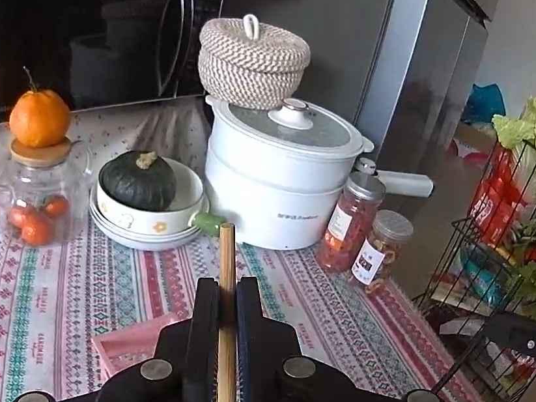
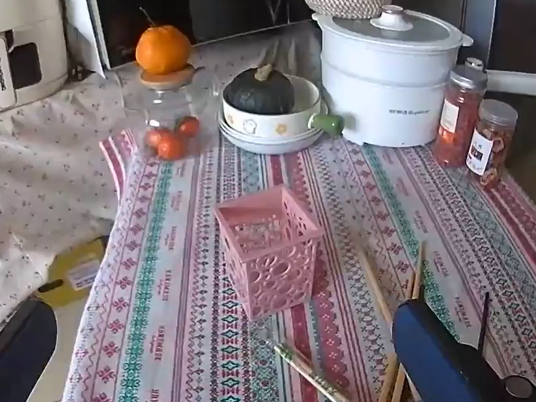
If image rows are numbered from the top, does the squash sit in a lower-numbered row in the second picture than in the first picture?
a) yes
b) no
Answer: a
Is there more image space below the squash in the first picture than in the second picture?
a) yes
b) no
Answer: b
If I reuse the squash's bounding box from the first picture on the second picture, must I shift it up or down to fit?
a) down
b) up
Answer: b
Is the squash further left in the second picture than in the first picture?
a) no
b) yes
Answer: a
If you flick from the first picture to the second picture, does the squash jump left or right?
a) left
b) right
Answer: b
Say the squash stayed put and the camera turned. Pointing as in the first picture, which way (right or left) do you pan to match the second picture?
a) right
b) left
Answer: b
